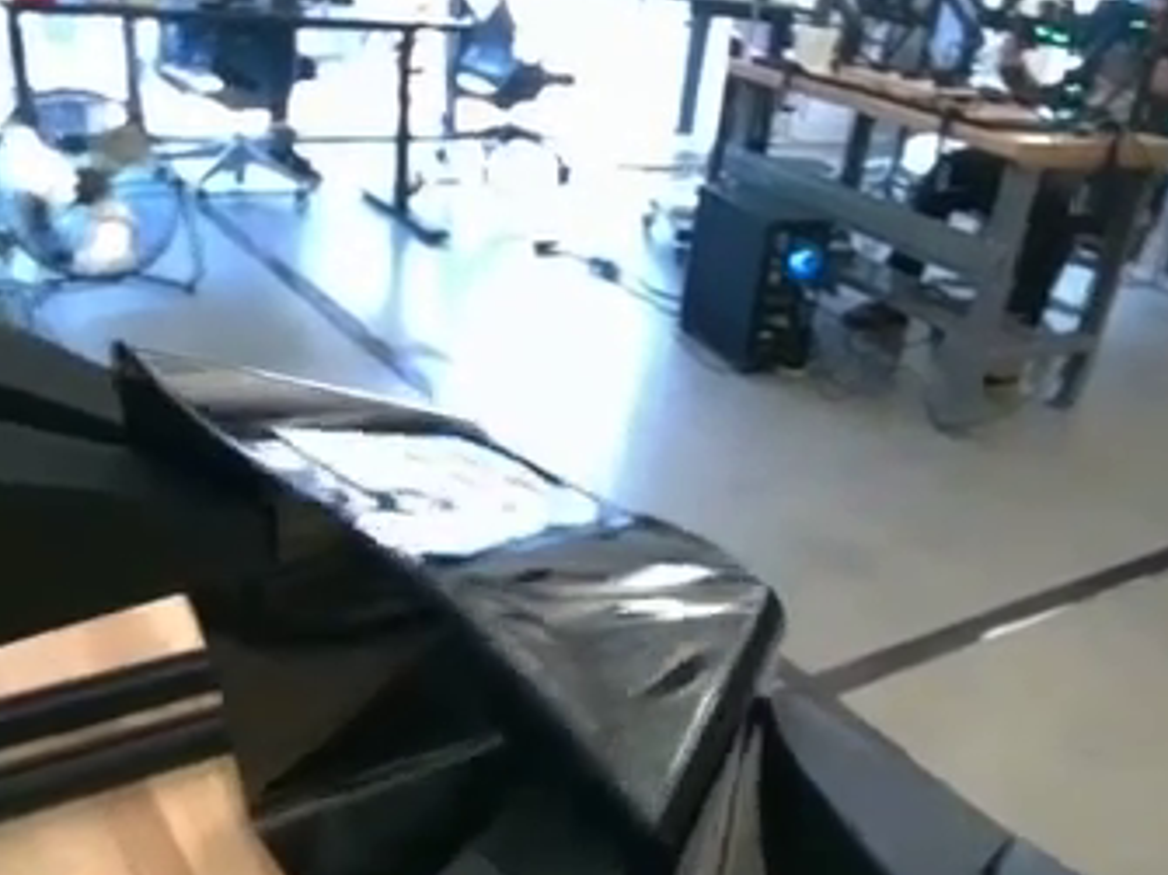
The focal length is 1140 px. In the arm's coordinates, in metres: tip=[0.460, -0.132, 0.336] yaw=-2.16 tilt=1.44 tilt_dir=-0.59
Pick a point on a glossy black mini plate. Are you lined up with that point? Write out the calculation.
Glossy black mini plate: at (563, 608)
Where the gripper would land if lowered vertically: (730, 756)
Gap right in the image: about -0.017 m
Gap up in the image: about 0.006 m
Image right, in the arm's axes = (cos(yaw), sin(yaw)) = (cos(-2.16), sin(-2.16)) = (-0.556, -0.831)
Image up, in the arm's axes = (-sin(yaw), cos(yaw)) = (0.831, -0.556)
Move = gap right * image right + gap up * image up = -0.017 * (-0.556, -0.831) + 0.006 * (0.831, -0.556) = (0.014, 0.011) m
New position = tip + move = (0.460, -0.132) + (0.014, 0.011) = (0.474, -0.121) m
Distance to move = sqrt(0.014^2 + 0.011^2) = 0.018 m
Lined up (within 0.02 m)? 0.018 < 0.02, so yes
